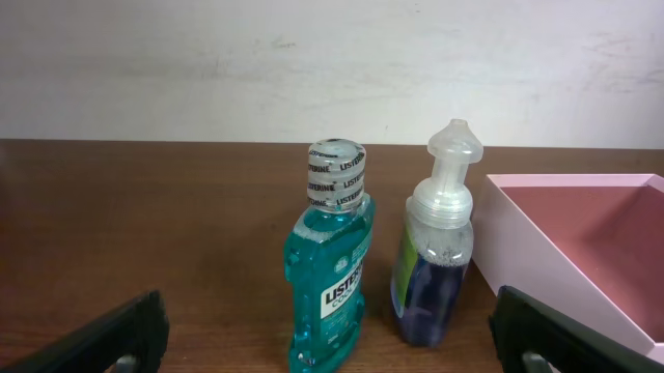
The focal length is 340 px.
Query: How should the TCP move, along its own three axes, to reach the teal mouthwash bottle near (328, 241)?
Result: left: 0.002 metres, down: 0.034 metres, forward: 0.079 metres
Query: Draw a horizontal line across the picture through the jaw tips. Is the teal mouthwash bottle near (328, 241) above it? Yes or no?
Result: yes
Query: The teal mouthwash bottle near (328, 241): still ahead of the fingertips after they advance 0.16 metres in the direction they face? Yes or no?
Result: no
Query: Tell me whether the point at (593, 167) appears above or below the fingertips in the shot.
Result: above
